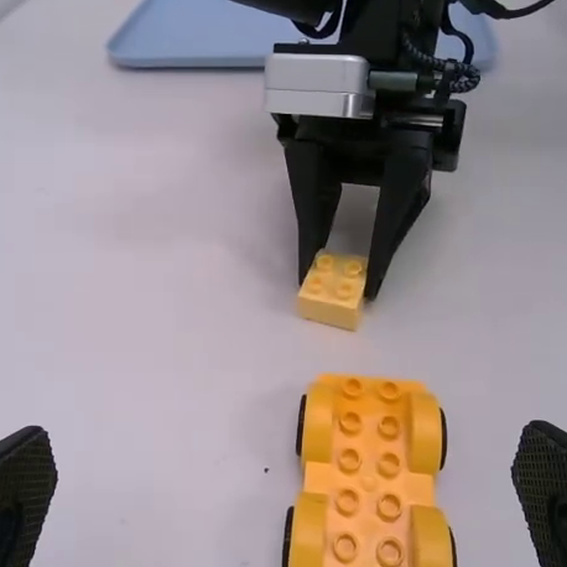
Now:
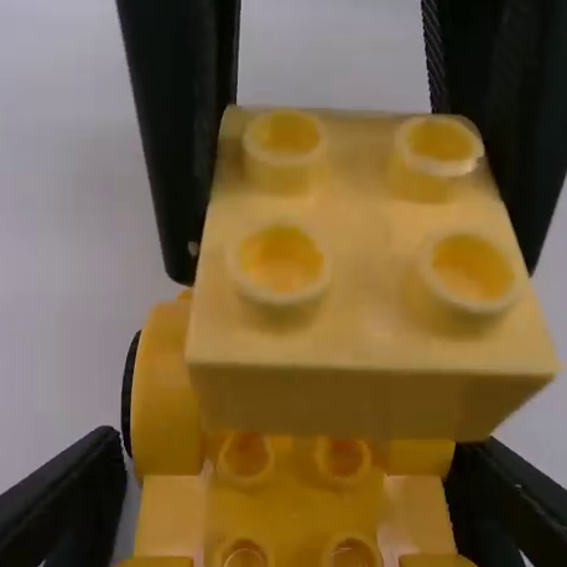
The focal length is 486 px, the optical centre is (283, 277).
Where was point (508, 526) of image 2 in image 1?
on the gripper
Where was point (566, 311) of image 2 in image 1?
[496, 347]
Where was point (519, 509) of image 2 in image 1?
on the gripper
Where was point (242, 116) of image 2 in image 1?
moved
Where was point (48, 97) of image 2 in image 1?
[225, 202]
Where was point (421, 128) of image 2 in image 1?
moved
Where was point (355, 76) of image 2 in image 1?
hidden
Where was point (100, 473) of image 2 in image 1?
on the gripper
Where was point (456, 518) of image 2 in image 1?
on the gripper
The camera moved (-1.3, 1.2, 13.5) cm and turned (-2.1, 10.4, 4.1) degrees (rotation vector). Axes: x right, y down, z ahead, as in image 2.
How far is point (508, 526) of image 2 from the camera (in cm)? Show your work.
Same point in image 1: it moves with the camera, so can't triangulate
Estimated depth ≈ 6.9 cm
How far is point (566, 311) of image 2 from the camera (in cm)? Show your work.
Same point in image 1: (496, 347)
Lens distortion: small
Without the rotation = (496, 347) rotated by (2.1, -10.4, -4.1) degrees = (400, 314)
Parallax in x = 400 − 566 = -166 px
Pixels from centre = 400 − 283 = 117 px
Depth = (focal length × move right − pixels from centre × move ahead) ÷ parallax = (486 × (-1.3) − 117 × 13.5) ÷ (-166) = (-631.8 − 1579.5) ÷ (-166) = -2211.3 ÷ (-166) = 13.3 cm
